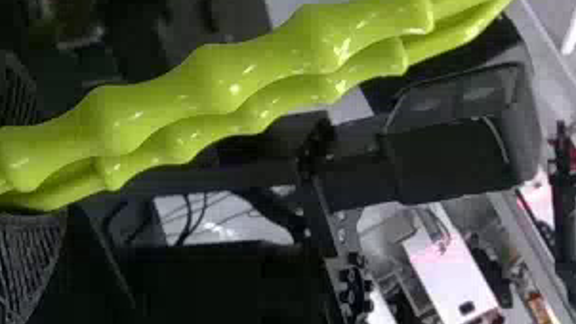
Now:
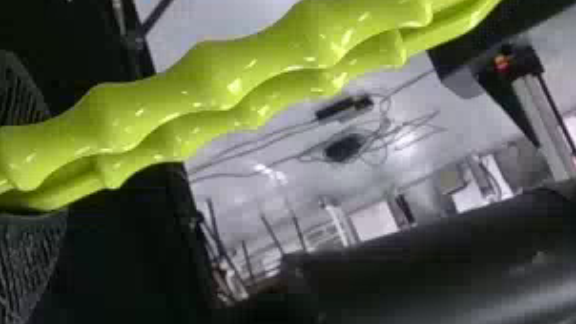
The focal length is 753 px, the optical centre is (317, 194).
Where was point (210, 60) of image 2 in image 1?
moved
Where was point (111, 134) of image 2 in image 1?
moved
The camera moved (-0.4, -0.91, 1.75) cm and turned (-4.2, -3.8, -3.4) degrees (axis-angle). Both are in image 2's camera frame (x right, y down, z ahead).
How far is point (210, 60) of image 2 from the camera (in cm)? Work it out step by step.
Match in image 1: it moved, so can't triangulate
Depth by eye ≈ 17.2 cm
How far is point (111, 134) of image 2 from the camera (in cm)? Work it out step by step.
Match in image 1: it moved, so can't triangulate
Depth by eye ≈ 17.0 cm
